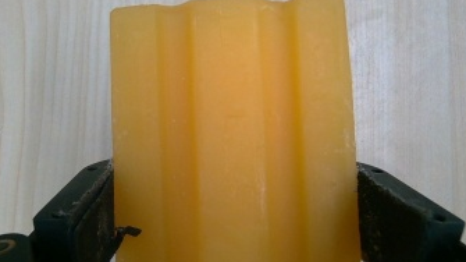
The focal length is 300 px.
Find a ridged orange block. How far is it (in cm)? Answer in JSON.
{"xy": [235, 159], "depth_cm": 7.5}
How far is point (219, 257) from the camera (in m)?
0.074
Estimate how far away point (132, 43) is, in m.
0.094
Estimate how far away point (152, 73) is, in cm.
9.4
